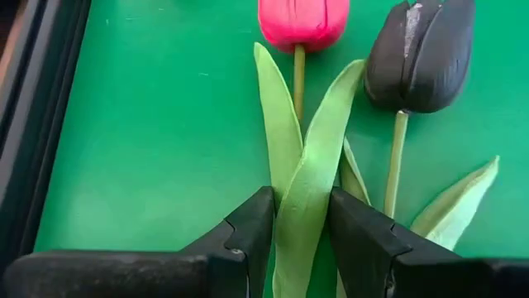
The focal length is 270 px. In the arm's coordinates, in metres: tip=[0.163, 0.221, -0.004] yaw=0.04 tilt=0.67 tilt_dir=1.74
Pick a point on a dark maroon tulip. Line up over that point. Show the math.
Dark maroon tulip: pixel (421, 54)
Going straight down, the gripper lands at: (291, 199)
Gap right in the image ≈ 0.046 m
Gap up in the image ≈ 0.044 m
Image right, in the arm's axes = (cos(yaw), sin(yaw)) = (cos(0.04), sin(0.04)) = (0.999, 0.040)
Image up, in the arm's axes = (-sin(yaw), cos(yaw)) = (-0.040, 0.999)
Move = gap right * image right + gap up * image up = 0.046 * (0.999, 0.040) + 0.044 * (-0.040, 0.999) = (0.044, 0.046) m
New position = tip + move = (0.163, 0.221) + (0.044, 0.046) = (0.207, 0.267) m
Distance to move = sqrt(0.044^2 + 0.046^2) = 0.064 m
Lined up to begin with (within 0.02 m)? 0.064 >= 0.02, so no
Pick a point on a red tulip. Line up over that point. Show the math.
Red tulip: pixel (303, 20)
Going straight down, the gripper lands at: (291, 199)
Gap right in the image ≈ 0.008 m
Gap up in the image ≈ 0.068 m
Image right, in the arm's axes = (cos(yaw), sin(yaw)) = (cos(0.04), sin(0.04)) = (0.999, 0.040)
Image up, in the arm's axes = (-sin(yaw), cos(yaw)) = (-0.040, 0.999)
Move = gap right * image right + gap up * image up = 0.008 * (0.999, 0.040) + 0.068 * (-0.040, 0.999) = (0.005, 0.068) m
New position = tip + move = (0.163, 0.221) + (0.005, 0.068) = (0.168, 0.289) m
Distance to move = sqrt(0.005^2 + 0.068^2) = 0.068 m
Lined up to begin with (within 0.02 m)? 0.068 >= 0.02, so no
